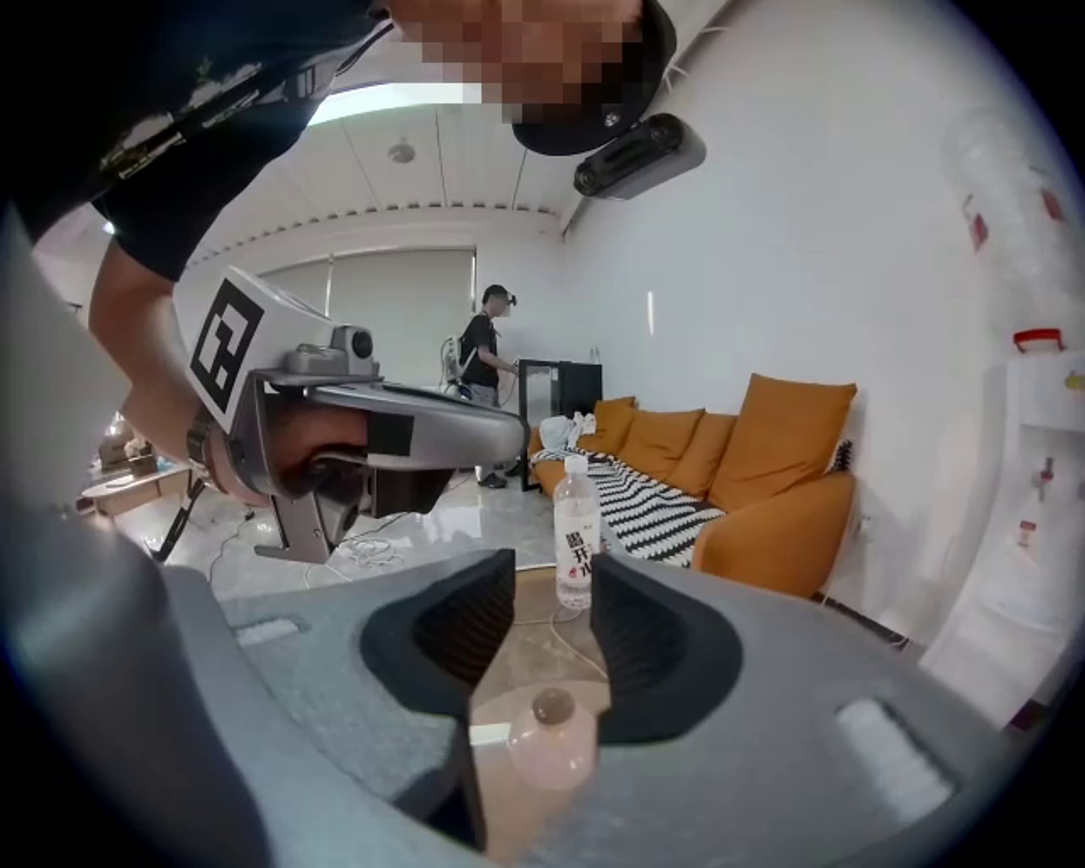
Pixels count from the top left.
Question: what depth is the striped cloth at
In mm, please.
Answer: 728mm

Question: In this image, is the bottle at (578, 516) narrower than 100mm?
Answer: yep

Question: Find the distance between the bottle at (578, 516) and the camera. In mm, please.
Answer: 322mm

